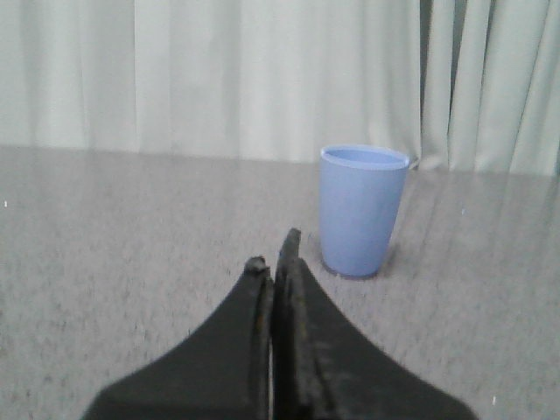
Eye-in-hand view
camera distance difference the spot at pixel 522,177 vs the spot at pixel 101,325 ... 20.1 in
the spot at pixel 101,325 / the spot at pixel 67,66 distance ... 22.9 in
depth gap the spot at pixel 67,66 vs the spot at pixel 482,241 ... 9.4 in
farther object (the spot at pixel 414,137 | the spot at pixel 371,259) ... the spot at pixel 414,137
